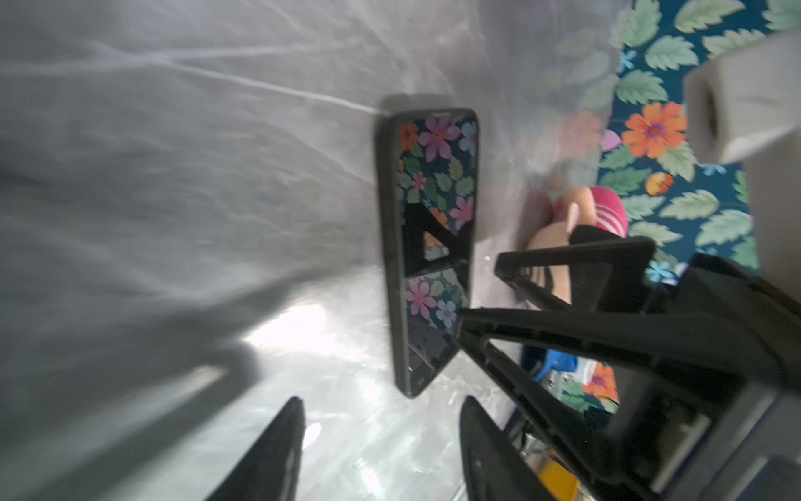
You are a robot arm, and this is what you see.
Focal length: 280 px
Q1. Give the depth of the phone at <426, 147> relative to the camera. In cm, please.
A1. 13.6 cm

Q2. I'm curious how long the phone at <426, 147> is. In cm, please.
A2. 15.0 cm

